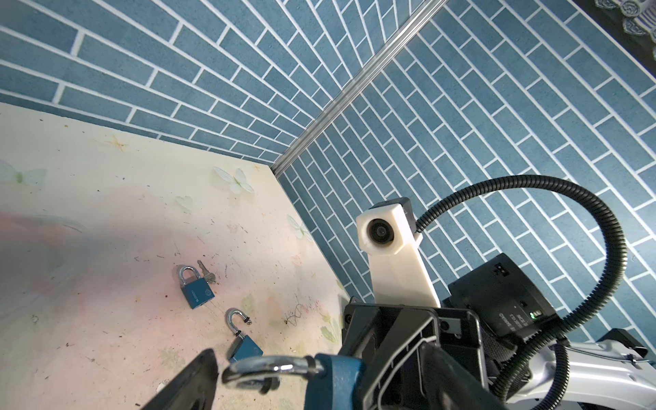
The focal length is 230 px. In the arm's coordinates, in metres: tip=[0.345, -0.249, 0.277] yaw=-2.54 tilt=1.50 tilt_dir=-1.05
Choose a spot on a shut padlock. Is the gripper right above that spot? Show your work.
Shut padlock: at (196, 289)
Going straight down, the gripper lands at: (312, 360)
Error right in the image ≈ 0.002 m
Error up in the image ≈ 0.196 m
Image right, in the arm's axes = (cos(yaw), sin(yaw)) = (cos(-2.54), sin(-2.54)) = (-0.824, -0.566)
Image up, in the arm's axes = (-sin(yaw), cos(yaw)) = (0.566, -0.824)
Move = error right × image right + error up × image up = 0.002 × (-0.824, -0.566) + 0.196 × (0.566, -0.824) = (0.109, -0.163) m
New position = tip + move = (0.345, -0.249) + (0.109, -0.163) = (0.454, -0.412) m
Length of the move = √(0.109² + (-0.163)²) = 0.196 m
Lined up (within 0.02 m)? 0.196 ≥ 0.02, so no
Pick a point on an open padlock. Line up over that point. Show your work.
Open padlock: at (243, 342)
Going straight down, the gripper lands at: (312, 360)
Error right in the image ≈ 0.101 m (measured in the arm's xy plane; from this camera angle, the point appears left of the landing spot)
Error up in the image ≈ 0.159 m
Image right, in the arm's axes = (cos(yaw), sin(yaw)) = (cos(-2.54), sin(-2.54)) = (-0.824, -0.566)
Image up, in the arm's axes = (-sin(yaw), cos(yaw)) = (0.566, -0.824)
Move = error right × image right + error up × image up = 0.101 × (-0.824, -0.566) + 0.159 × (0.566, -0.824) = (0.007, -0.188) m
New position = tip + move = (0.345, -0.249) + (0.007, -0.188) = (0.352, -0.437) m
Length of the move = √(0.007² + (-0.188)²) = 0.188 m
Lined up already (within 0.02 m)? 0.188 ≥ 0.02, so no
